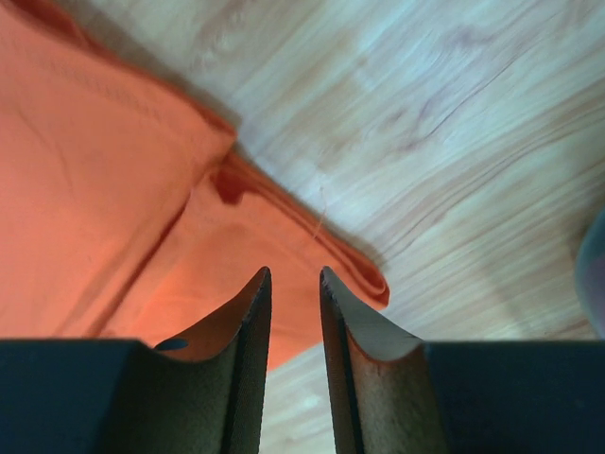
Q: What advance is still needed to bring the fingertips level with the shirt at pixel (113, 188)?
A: roughly 0.047 m
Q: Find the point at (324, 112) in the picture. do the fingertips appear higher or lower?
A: lower
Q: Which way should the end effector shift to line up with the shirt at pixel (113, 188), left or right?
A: left
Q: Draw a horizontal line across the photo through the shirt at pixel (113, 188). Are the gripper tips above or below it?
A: below
